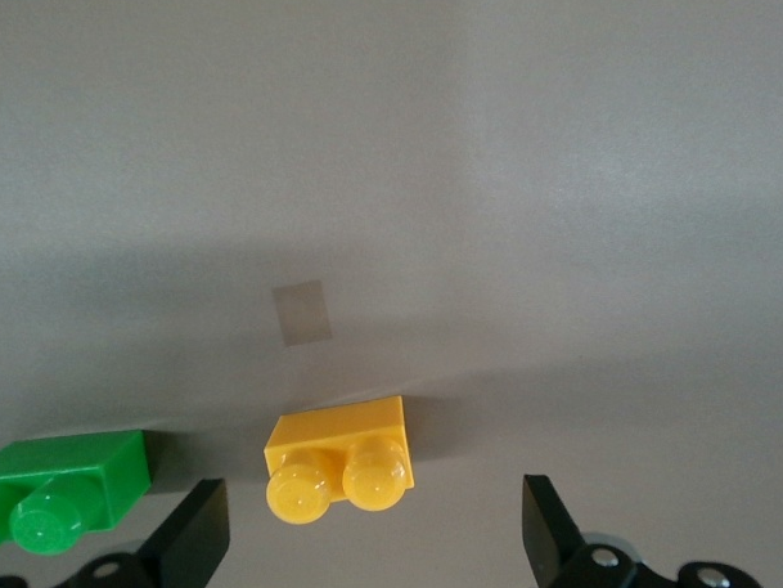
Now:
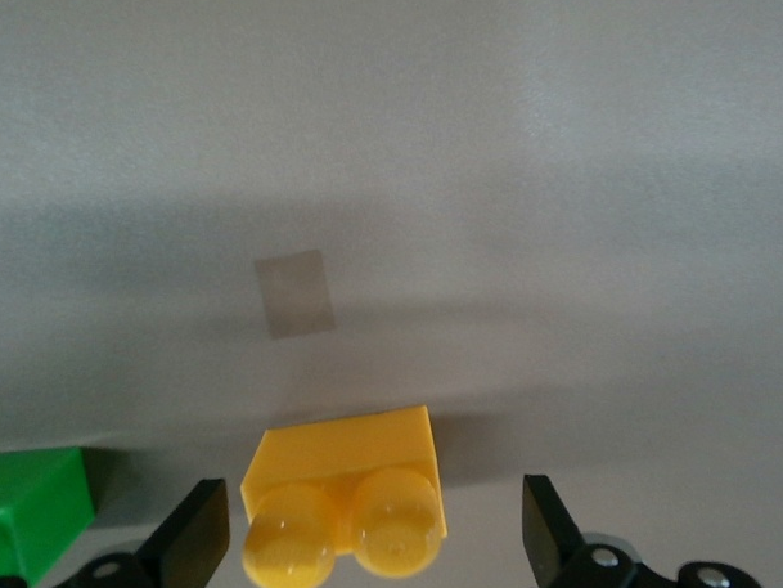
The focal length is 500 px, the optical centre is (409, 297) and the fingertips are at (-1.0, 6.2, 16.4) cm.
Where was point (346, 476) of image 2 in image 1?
[339, 444]
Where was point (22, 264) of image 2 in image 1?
[106, 294]
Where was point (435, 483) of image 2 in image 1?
[405, 449]
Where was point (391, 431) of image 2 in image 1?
[374, 414]
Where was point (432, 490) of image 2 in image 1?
[403, 454]
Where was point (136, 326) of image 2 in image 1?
[186, 338]
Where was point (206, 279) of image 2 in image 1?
[237, 303]
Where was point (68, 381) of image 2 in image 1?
[134, 380]
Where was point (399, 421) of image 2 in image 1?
[379, 407]
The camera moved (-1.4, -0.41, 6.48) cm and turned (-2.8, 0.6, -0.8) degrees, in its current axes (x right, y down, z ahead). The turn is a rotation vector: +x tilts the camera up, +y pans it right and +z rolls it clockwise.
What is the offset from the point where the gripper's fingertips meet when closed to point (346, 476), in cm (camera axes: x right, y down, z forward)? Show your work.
Match in image 1: (339, 444)
Lens distortion: small
Without the rotation = (339, 444) rotated by (2.8, -0.6, 0.8) degrees = (333, 417)
Disparity in y = 417 − 476 = -59 px
Pixels from centre = 417 − 297 = 120 px
Depth = (focal length × move down − pixels from centre × move ahead) ÷ disparity = (500 × (-0.41) − 120 × 6.48) ÷ (-59) = (-205 − 777.6) ÷ (-59) = -982.6 ÷ (-59) = 16.7 cm
Right of the camera = (x − centre x) × depth ÷ focal length = (346 − 409) × 16.7 ÷ 500 = -2.1 cm
Down from the camera = (y − centre y) × depth ÷ focal length = (476 − 297) × 16.7 ÷ 500 = 6.0 cm
From the fingertips = (right, down, depth) − fingertips = (-2.1, 6.0, 16.7) − (-1.0, 6.2, 16.4) = (-1.1, -0.2, 0.3) cm
Is that point where the fingertips would close? yes
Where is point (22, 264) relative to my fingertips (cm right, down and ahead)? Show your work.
Match in image 1: (106, 294)
Lens distortion: small
Without the rotation = (106, 294) rotated by (2.8, -0.6, 0.8) degrees = (99, 265)
Disparity in x = 99 − 22 = 77 px
Pixels from centre = 99 − 409 = -310 px
Depth = (focal length × move right − pixels from centre × move ahead) ÷ disparity = (500 × (-1.4) − (-310) × 6.48) ÷ 77 = (-700 − (-2008.8)) ÷ 77 = 1308.8 ÷ 77 = 17.0 cm
Right of the camera = (x − centre x) × depth ÷ focal length = (22 − 409) × 17.0 ÷ 500 = -13.2 cm
Down from the camera = (y − centre y) × depth ÷ focal length = (264 − 297) × 17.0 ÷ 500 = -1.1 cm
From the fingertips = (right, down, depth) − fingertips = (-13.2, -1.1, 17.0) − (-1.0, 6.2, 16.4) = (-12.2, -7.3, 0.6) cm
Is that point where the fingertips would close? no
